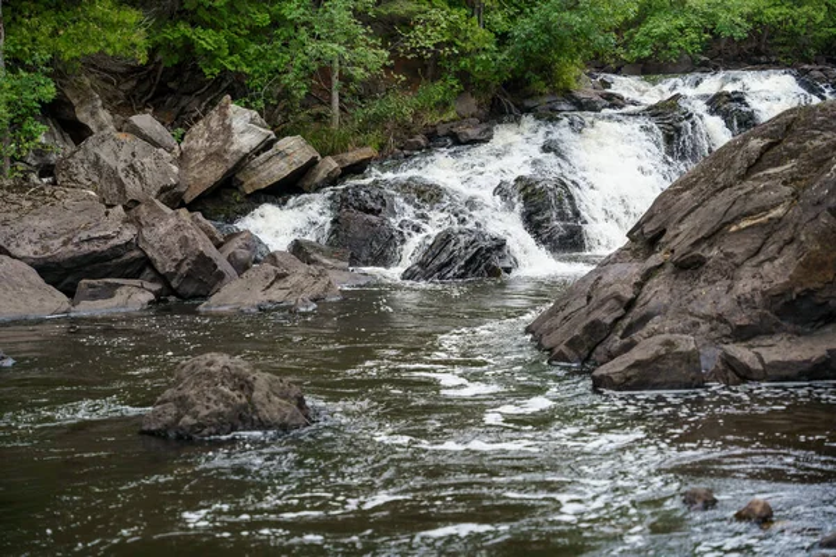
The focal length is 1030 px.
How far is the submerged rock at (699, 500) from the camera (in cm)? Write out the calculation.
Edges: (681, 499), (717, 499)
Actual size ~ 23.1 cm
Size in pixels = 717 - 681 = 36 px
Distance = focal length * actual size / size in pixels = 1030 * 23.1 / 36 = 660.9 cm
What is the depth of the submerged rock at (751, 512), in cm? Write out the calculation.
Edges: (734, 514), (772, 520)
Actual size ~ 23.6 cm
Size in pixels = sqrt((772 - 734)**2 + (520 - 514)**2) = 38 px
Distance = focal length * actual size / size in pixels = 1030 * 23.6 / 38 = 639.7 cm
